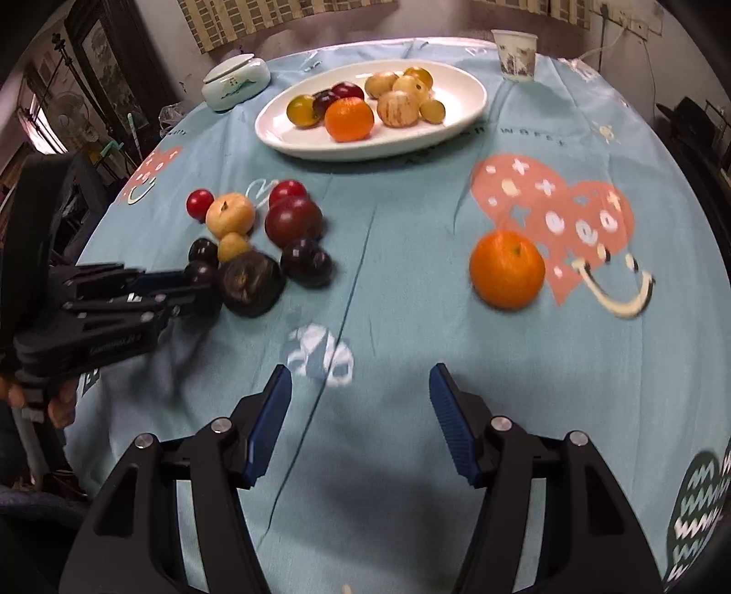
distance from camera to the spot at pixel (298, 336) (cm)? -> 16.8
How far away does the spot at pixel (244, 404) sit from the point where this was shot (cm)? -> 8.8
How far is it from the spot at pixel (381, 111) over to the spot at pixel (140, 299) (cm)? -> 24.8
